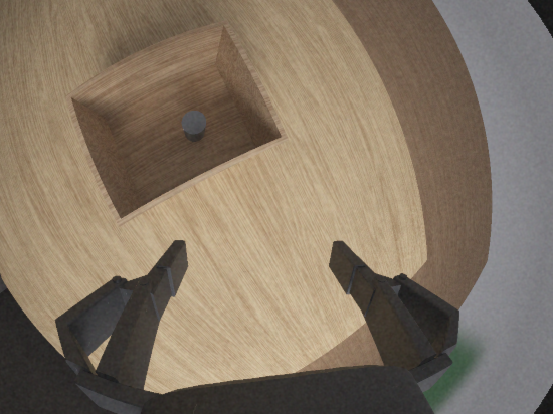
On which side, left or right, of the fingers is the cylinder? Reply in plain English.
Left, no doubt.
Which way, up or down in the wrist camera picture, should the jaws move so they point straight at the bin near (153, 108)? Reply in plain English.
Move up in the image.
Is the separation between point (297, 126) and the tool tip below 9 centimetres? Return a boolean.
False
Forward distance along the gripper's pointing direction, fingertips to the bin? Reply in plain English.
Looks like 12.7 centimetres.
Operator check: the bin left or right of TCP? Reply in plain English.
Looks like left.
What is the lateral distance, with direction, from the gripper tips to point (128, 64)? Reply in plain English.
About 11.3 centimetres left, I think.
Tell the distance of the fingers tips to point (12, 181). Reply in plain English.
37.2 centimetres in a straight line.
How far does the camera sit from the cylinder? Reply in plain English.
About 19.1 centimetres.
